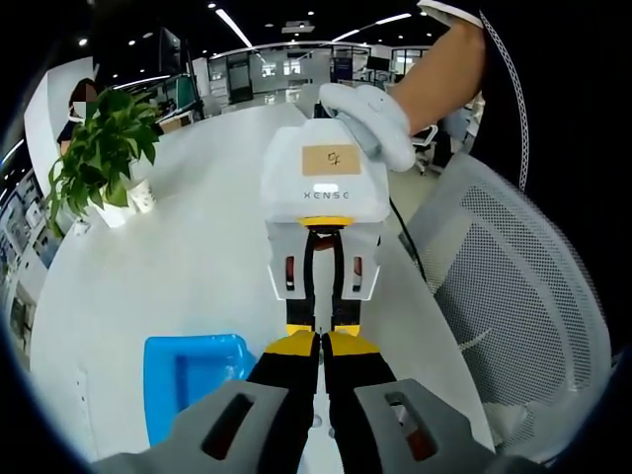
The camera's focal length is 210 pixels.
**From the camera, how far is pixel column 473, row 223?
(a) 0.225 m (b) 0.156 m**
a

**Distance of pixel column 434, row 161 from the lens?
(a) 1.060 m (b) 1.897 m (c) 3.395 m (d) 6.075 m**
b

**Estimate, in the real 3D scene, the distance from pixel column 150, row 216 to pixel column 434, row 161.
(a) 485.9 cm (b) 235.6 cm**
b

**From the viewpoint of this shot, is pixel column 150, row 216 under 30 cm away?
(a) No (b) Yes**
a

